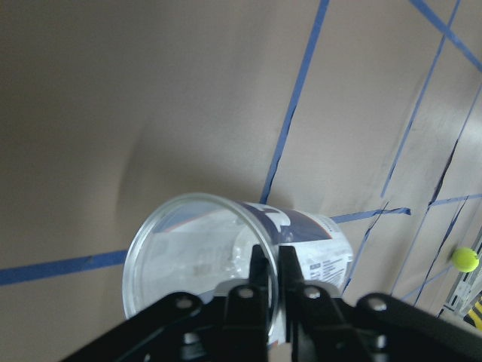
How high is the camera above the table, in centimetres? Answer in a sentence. The camera is at 17.7 centimeters.
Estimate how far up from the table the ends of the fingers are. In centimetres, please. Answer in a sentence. The tips are 9.6 centimeters up.
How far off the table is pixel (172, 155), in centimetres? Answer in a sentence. Its height is 0.0 centimeters.
